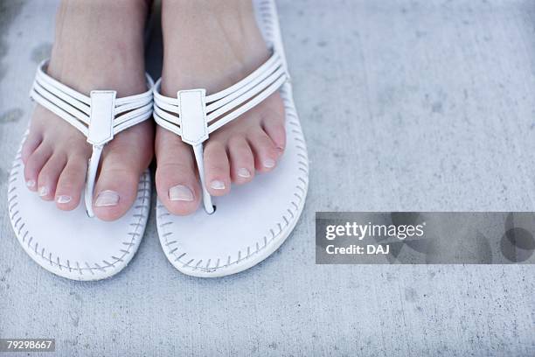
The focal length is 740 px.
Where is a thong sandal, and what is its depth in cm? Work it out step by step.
Location: (79, 226)
Endpoints: (72, 278), (92, 91)
Size in the image = √((92 - 72)² + (278 - 91)²) = 188 px
Physical size ≈ 12.3 cm
Depth = focal length · physical size / size in the image = 740 · 12.3 / 188 = 48.4 cm
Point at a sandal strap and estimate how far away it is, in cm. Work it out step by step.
Location: (215, 108)
Endpoints: (175, 133), (285, 65)
Size in the image = √((285 - 175)² + (133 - 65)²) = 129 px
Physical size ≈ 8.6 cm
Depth = focal length · physical size / size in the image = 740 · 8.6 / 129 = 49.3 cm
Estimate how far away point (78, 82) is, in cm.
50.1
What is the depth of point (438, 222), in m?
0.497
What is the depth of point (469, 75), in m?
0.554
